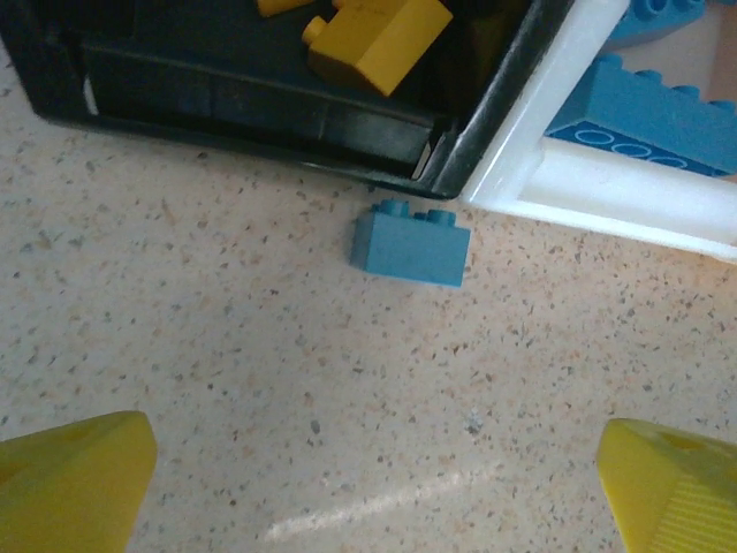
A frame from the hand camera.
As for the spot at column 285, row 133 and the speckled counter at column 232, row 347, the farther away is the speckled counter at column 232, row 347.
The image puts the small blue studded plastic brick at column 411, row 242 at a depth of 14 centimetres.
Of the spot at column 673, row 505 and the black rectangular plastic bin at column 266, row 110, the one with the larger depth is the black rectangular plastic bin at column 266, row 110.
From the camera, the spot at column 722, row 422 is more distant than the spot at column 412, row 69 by 6 centimetres.
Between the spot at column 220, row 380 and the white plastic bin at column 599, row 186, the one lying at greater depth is the spot at column 220, row 380.
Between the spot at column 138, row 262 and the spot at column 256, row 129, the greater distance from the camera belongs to the spot at column 138, row 262.
